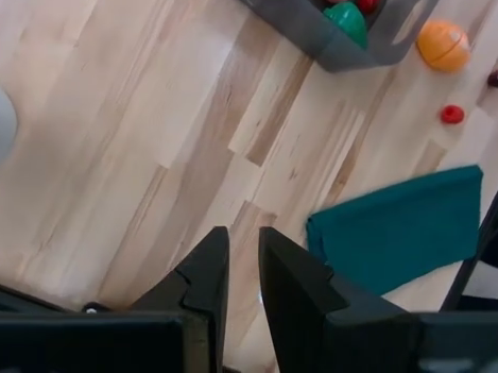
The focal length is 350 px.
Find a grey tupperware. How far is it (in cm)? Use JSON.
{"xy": [290, 7], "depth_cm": 31.6}
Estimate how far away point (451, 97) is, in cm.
42.8
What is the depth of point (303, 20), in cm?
32.4
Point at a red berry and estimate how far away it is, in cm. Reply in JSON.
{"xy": [452, 114], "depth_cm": 41.2}
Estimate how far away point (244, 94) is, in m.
0.367
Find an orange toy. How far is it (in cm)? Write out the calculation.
Pixel: (443, 44)
Endpoints: (443, 21), (443, 70)
Size in pixels = 70 − 21 = 49 px
Physical size ≈ 5.4 cm
Depth = focal length × physical size ÷ size in pixels = 350 × 5.4 ÷ 49 = 38.6 cm
